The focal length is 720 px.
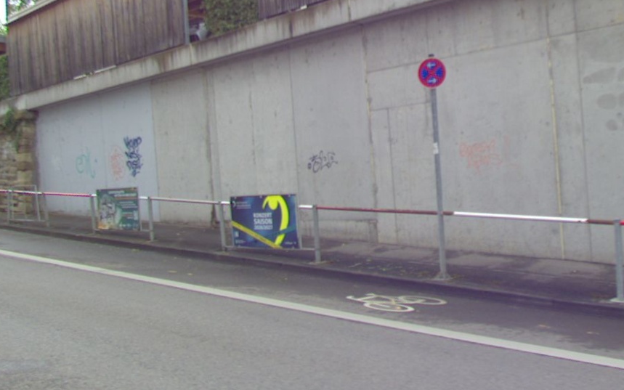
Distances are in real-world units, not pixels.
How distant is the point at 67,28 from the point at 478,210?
1467 centimetres

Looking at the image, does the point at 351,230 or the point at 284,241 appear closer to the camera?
the point at 284,241

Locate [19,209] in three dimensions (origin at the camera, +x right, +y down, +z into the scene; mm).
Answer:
(-9072, 430, 24073)

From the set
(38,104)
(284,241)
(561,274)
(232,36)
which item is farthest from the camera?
(38,104)

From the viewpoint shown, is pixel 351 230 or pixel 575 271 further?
pixel 351 230

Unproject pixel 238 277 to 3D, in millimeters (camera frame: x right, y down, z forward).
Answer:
(-1065, 1196, 11147)

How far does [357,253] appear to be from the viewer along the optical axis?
12.3 metres

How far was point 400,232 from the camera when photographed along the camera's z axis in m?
12.5

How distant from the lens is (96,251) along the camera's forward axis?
15116mm

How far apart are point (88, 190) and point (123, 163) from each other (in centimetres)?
214

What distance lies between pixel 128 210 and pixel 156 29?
14.7 ft

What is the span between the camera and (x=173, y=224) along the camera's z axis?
17940 mm

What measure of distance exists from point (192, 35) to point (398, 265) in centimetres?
891

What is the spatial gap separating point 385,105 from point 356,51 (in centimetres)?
116

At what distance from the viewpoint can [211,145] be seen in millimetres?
16581

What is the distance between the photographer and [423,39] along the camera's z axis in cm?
1176

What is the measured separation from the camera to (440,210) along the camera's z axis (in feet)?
32.0

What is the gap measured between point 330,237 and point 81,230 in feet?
23.6

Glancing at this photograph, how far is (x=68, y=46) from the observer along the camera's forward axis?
2139 centimetres

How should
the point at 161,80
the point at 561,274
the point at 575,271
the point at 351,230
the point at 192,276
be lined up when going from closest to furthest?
the point at 561,274, the point at 575,271, the point at 192,276, the point at 351,230, the point at 161,80

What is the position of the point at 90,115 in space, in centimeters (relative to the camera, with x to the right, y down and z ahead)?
(-604, -215, 2091)

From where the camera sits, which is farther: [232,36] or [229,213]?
[232,36]

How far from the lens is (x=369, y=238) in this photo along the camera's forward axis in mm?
13055
